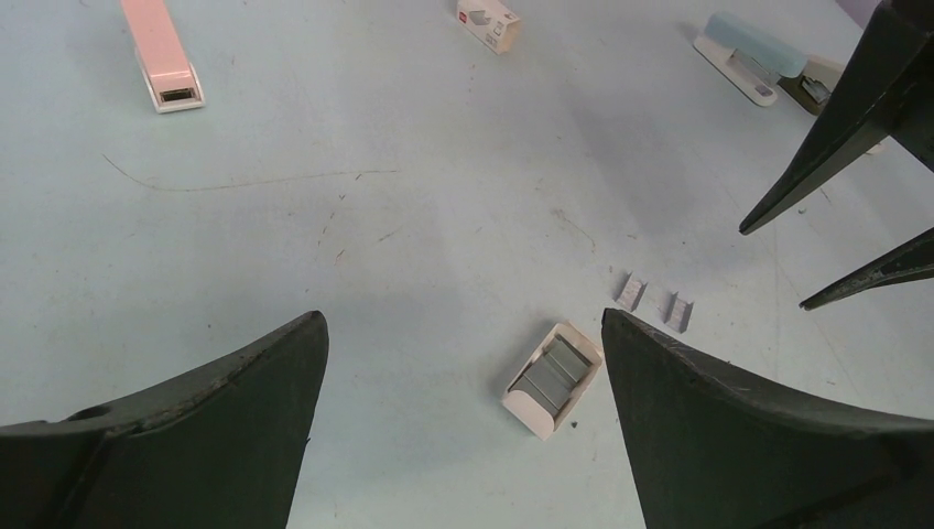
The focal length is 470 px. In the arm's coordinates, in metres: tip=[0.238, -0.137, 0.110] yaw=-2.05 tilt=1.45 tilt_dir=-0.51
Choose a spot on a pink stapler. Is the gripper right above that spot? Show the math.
Pink stapler: at (170, 76)
Spot straight below the gripper: (412, 411)
Error right in the image: about -0.155 m
Error up in the image: about 0.171 m
Image right, in the arm's axes = (cos(yaw), sin(yaw)) = (cos(-2.05), sin(-2.05)) = (-0.461, -0.887)
Image up, in the arm's axes = (-sin(yaw), cos(yaw)) = (0.887, -0.461)
Move = error right * image right + error up * image up = -0.155 * (-0.461, -0.887) + 0.171 * (0.887, -0.461) = (0.223, 0.059) m
New position = tip + move = (0.238, -0.137) + (0.223, 0.059) = (0.461, -0.078) m
Distance to move = sqrt(0.223^2 + 0.059^2) = 0.231 m
Lined up (within 0.02 m)? 0.231 >= 0.02, so no
